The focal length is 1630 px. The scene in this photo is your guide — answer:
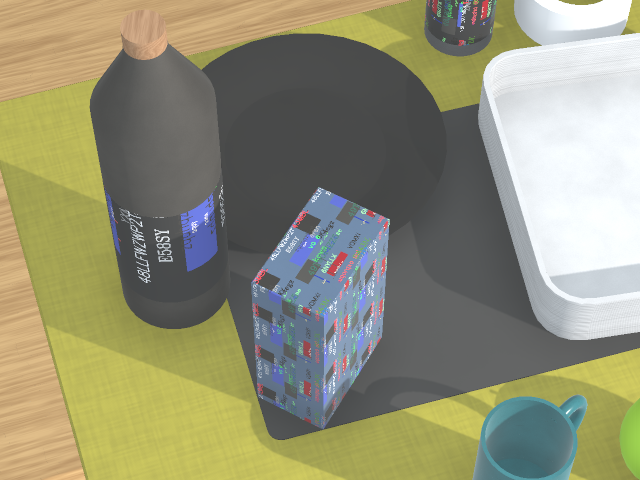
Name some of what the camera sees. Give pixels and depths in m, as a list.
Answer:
- plate (321, 133): 1.409 m
- box (320, 306): 1.120 m

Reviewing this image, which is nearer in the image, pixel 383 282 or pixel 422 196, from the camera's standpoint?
pixel 383 282

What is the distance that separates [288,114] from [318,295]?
332 mm

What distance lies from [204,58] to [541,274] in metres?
0.389

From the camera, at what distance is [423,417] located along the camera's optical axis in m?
1.259

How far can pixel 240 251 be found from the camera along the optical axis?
1345mm

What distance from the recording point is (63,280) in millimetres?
1330

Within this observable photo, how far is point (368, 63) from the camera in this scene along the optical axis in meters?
1.440

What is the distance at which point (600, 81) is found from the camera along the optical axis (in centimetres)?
144.4

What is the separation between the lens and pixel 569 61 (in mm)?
1416

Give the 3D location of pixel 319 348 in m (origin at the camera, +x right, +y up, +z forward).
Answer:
(0.000, -0.077, 1.153)

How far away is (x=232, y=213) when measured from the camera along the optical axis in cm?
135.2

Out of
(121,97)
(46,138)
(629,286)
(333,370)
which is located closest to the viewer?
(121,97)

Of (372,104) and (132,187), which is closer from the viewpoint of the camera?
(132,187)

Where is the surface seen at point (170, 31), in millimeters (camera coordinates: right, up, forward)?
(-248, 346, 2698)

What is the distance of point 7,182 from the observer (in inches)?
54.56

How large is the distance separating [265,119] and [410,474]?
14.08 inches

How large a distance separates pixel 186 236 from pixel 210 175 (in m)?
0.058
